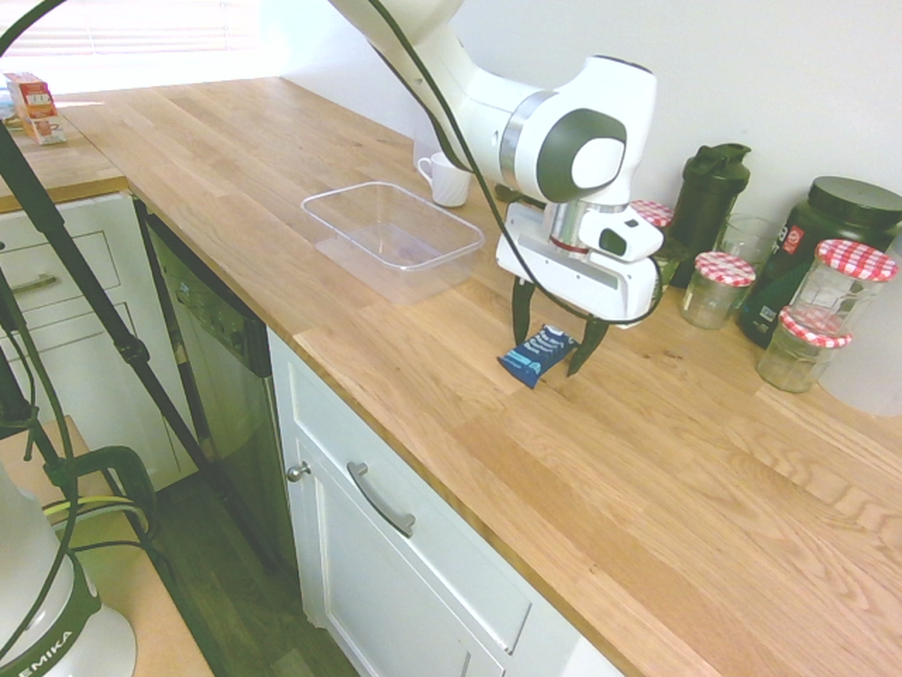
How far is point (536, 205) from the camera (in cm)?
64.7
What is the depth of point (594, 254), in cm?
58.4
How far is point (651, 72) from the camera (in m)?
0.51
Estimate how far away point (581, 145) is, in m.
0.47
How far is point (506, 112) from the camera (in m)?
0.49
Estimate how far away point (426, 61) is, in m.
0.47
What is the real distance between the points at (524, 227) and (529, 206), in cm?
2.8
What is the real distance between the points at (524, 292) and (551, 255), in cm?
6.9
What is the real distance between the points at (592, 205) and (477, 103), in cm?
15.4
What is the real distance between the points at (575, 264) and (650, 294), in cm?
8.7
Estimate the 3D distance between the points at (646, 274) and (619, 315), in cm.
5.2
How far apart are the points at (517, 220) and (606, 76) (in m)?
0.20
